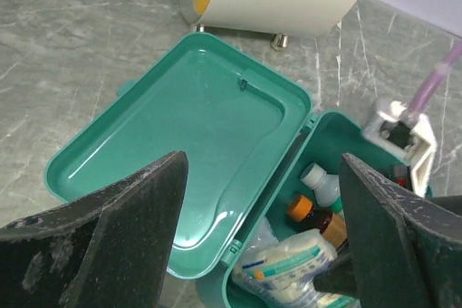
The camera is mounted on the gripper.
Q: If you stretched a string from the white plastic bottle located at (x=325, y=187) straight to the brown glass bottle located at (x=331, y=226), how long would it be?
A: It's about 1.9 inches.
